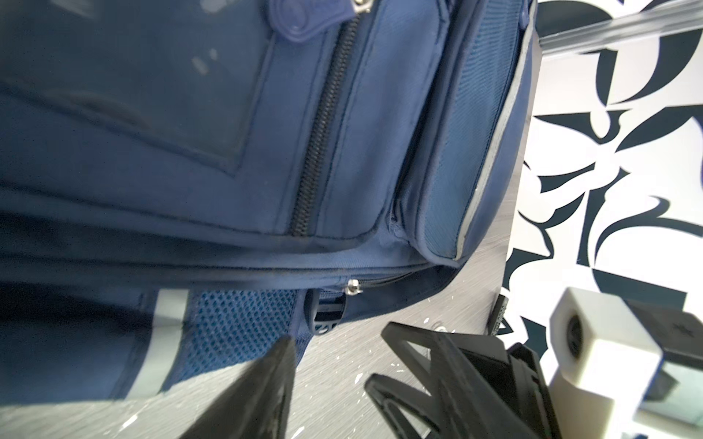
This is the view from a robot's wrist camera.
The gripper's remaining advance to be level with the backpack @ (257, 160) is 0.016 m.
The gripper's remaining advance to be level with the grey reflective strip @ (511, 96) is 0.151 m.
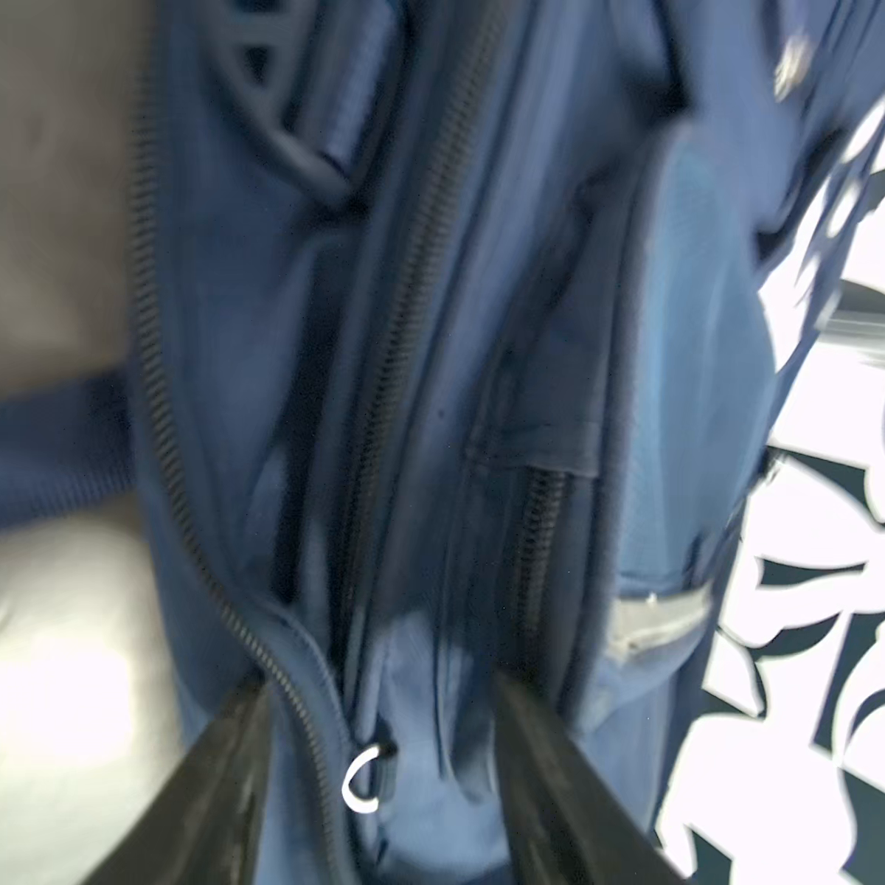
The gripper's remaining advance to be level with the backpack @ (467, 213) is 0.025 m.
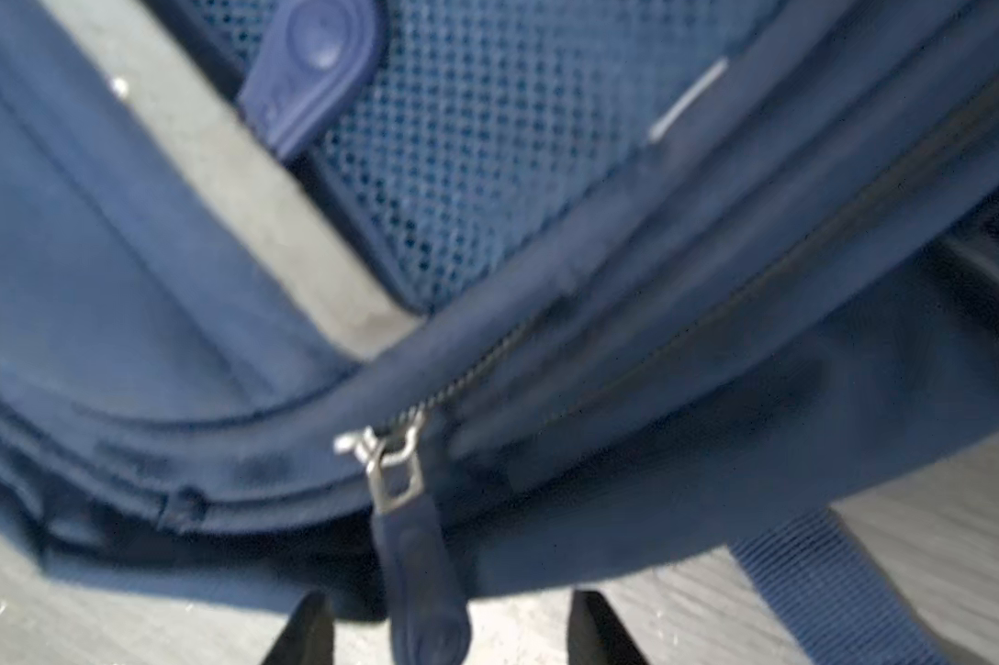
The gripper's remaining advance to be level with the silver strip @ (246, 186) is 0.007 m.
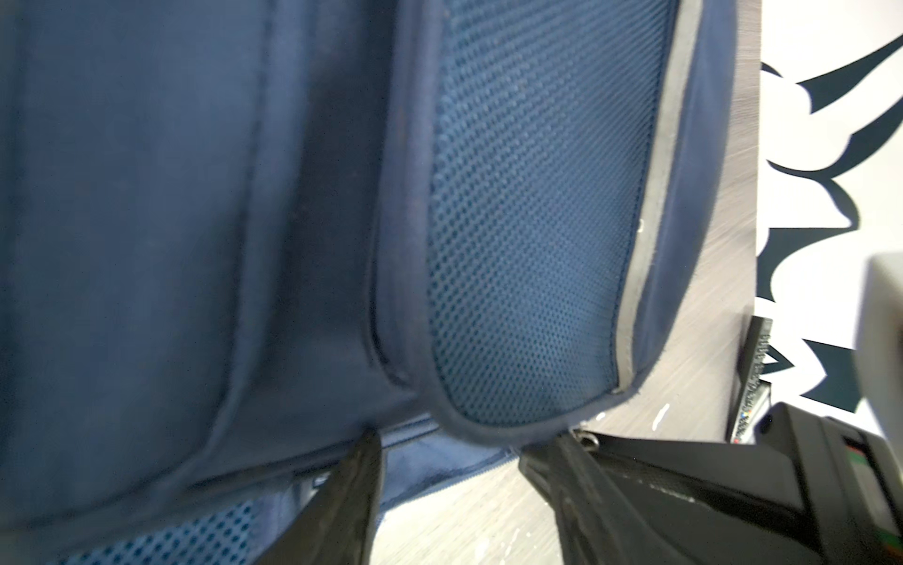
The gripper's remaining advance to be level with the grey reflective strip is 0.040 m.
